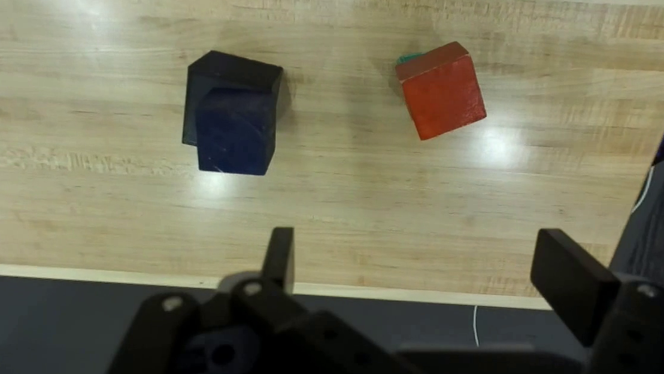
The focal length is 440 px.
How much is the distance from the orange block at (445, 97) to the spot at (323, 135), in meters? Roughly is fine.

I get 0.15m.

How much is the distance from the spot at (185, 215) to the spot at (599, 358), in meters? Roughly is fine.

I get 0.45m.

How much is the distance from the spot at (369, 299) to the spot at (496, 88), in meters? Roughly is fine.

I get 0.29m.

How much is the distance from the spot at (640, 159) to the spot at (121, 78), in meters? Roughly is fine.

I get 0.51m.

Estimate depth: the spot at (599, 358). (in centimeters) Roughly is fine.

The depth is 8cm.

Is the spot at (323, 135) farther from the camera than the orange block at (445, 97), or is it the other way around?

The spot at (323, 135) is farther.

